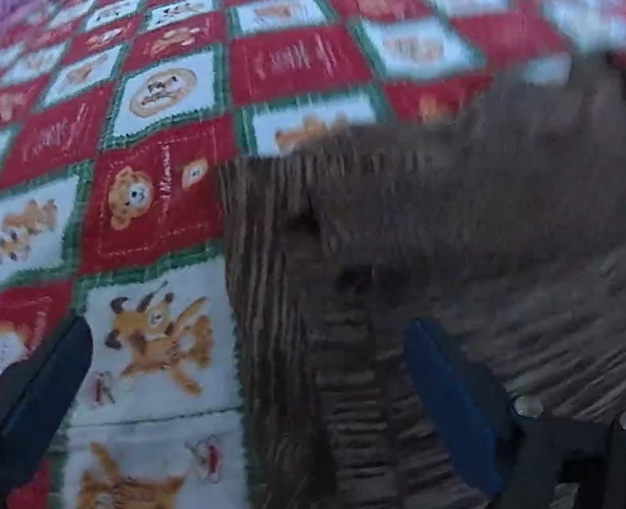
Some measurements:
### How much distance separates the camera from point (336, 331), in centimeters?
15.4 cm

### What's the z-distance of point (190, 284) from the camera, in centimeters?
18.6 cm

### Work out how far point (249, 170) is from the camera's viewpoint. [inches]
8.0 in

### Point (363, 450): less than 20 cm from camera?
Yes

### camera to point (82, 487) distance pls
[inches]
5.1 in

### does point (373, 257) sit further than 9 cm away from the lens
Yes

